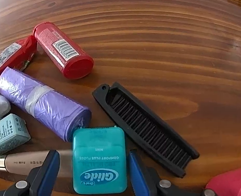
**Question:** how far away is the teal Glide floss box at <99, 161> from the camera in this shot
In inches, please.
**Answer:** 4.0 in

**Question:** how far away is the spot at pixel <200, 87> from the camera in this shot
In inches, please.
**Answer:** 5.8 in

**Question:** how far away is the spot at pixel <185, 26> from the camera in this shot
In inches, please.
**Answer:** 7.2 in

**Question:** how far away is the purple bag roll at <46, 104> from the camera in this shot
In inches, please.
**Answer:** 4.6 in

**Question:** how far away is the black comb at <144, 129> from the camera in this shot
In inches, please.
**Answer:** 4.7 in

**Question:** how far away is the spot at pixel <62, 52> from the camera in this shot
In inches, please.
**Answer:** 5.4 in

